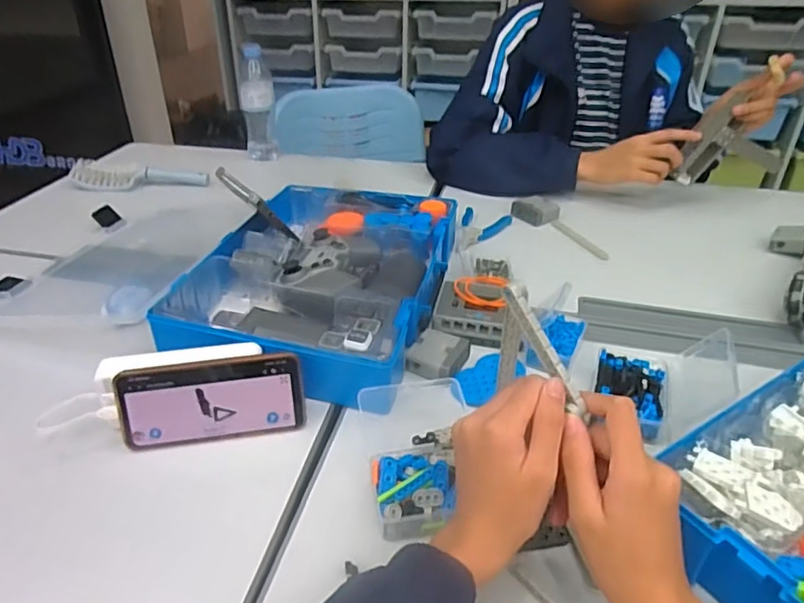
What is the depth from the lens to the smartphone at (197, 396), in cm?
52.8
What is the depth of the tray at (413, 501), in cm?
46.9
